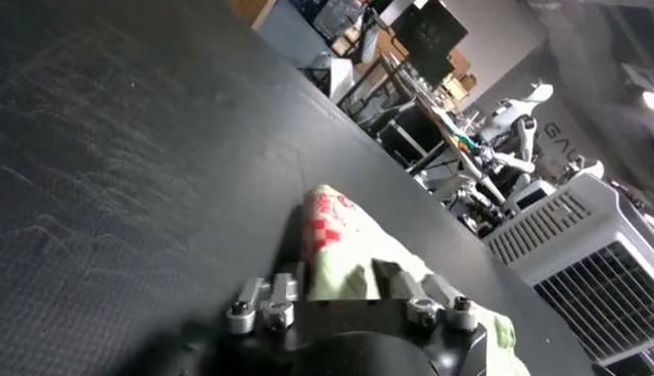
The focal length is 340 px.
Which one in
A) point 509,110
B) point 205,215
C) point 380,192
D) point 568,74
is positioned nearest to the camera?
point 205,215

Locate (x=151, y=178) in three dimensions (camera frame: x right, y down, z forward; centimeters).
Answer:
(-10.8, -0.7, 20.6)

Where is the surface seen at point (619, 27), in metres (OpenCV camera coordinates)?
(4.976, -2.762, 5.678)

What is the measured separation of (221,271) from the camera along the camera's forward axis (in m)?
0.199

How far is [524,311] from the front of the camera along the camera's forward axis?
24.78 inches

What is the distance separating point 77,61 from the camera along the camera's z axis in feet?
0.731

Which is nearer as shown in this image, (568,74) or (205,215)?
(205,215)

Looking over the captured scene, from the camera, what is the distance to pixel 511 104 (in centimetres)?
268.0

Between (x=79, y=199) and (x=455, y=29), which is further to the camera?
(x=455, y=29)

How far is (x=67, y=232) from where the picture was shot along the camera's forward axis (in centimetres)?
15.2

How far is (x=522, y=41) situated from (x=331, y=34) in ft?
12.789

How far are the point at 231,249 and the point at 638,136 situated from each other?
8073mm

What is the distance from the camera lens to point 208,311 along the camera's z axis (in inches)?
6.97

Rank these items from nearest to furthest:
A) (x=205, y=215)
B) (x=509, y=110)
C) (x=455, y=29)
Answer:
(x=205, y=215) < (x=455, y=29) < (x=509, y=110)

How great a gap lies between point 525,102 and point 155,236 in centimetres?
305.7

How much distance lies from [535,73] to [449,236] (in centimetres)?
754.0

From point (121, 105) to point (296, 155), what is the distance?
6.91 inches

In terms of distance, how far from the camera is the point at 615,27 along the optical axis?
18.779 ft

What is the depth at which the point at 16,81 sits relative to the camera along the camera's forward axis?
0.598 feet

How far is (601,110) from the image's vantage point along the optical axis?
614.3 cm

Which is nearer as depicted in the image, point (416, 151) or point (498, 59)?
point (416, 151)

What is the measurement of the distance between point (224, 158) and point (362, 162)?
26.7 centimetres

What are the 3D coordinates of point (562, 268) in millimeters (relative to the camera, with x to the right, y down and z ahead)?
(879, 295, 1246)
